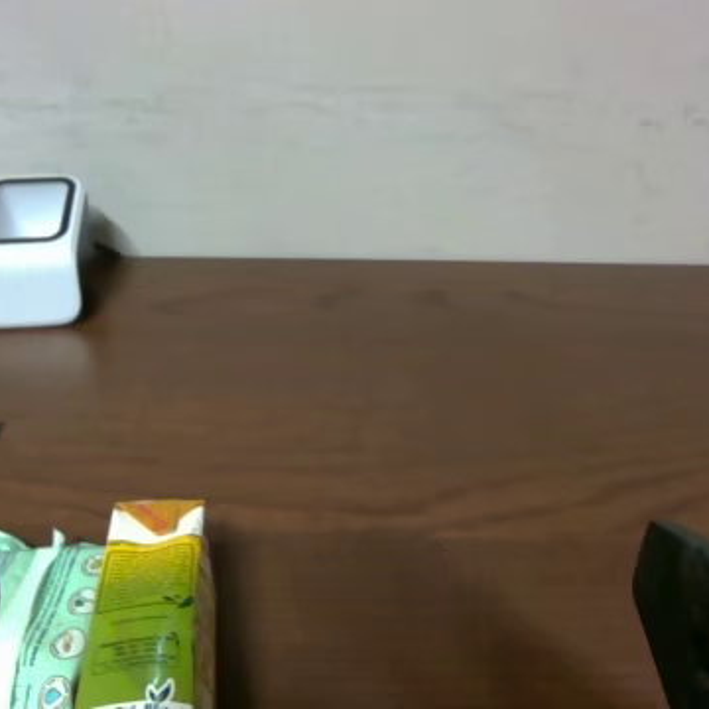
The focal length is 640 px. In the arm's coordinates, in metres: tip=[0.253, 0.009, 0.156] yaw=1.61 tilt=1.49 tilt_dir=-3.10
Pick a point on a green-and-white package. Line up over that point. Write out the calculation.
Green-and-white package: pixel (30, 668)
Spot straight below the gripper: below the image
Offset right in the image ≈ -0.097 m
Offset up in the image ≈ 0.072 m
Image right, in the arm's axes = (cos(yaw), sin(yaw)) = (cos(1.61), sin(1.61)) = (-0.039, 0.999)
Image up, in the arm's axes = (-sin(yaw), cos(yaw)) = (-0.999, -0.039)
Move = offset right * image right + offset up * image up = -0.097 * (-0.039, 0.999) + 0.072 * (-0.999, -0.039) = (-0.068, -0.100) m
Goal = tip + move = (0.253, 0.009) + (-0.068, -0.100) = (0.185, -0.091) m
Length of the move = sqrt((-0.068)^2 + (-0.100)^2) = 0.121 m
Lined up already (within 0.02 m)? 0.121 >= 0.02, so no
